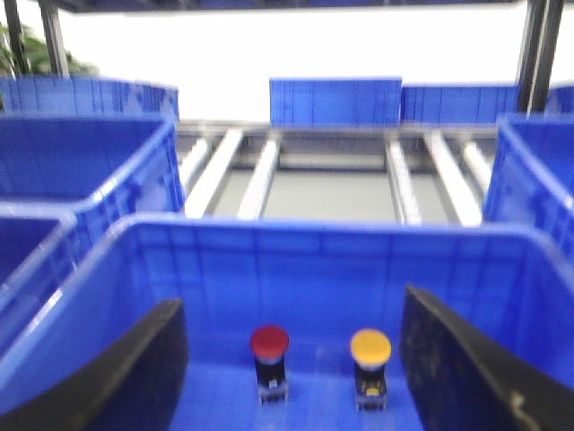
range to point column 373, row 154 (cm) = 111
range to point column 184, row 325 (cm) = 11
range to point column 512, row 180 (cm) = 62
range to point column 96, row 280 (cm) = 41
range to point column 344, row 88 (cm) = 143
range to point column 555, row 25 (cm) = 166
